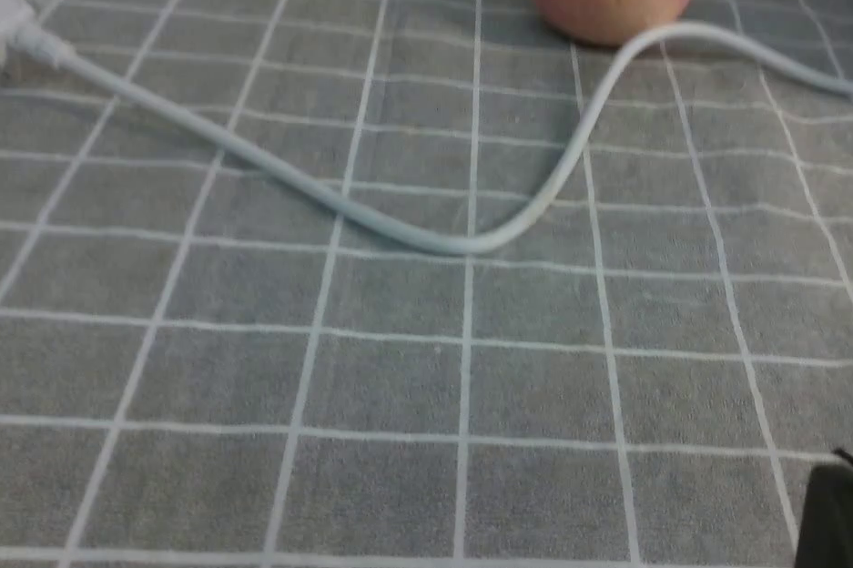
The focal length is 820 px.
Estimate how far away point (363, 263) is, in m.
0.27
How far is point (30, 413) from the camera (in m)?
0.21
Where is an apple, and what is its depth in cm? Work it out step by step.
Position in the image: (603, 10)
Edge pixels: (540, 11), (681, 11)
Span in the image = 681 - 540 = 141 px
Actual span ≈ 6.8 cm
Depth = focal length × actual span / span in the image = 820 × 6.8 / 141 = 39.5 cm
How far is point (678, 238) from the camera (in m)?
0.32
